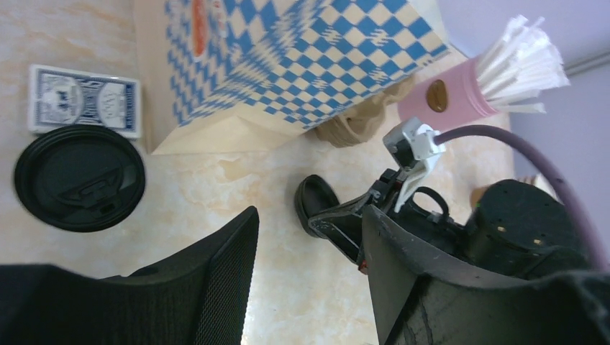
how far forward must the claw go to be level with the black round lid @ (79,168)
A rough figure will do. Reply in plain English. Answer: Projected onto the approach axis, the distance from the fingertips to the black round lid @ (79,168) comes to 10 centimeters.
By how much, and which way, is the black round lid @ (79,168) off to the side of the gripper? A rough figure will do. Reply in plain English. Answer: Measured left/right from the fingertips, the black round lid @ (79,168) sits 20 centimeters left.
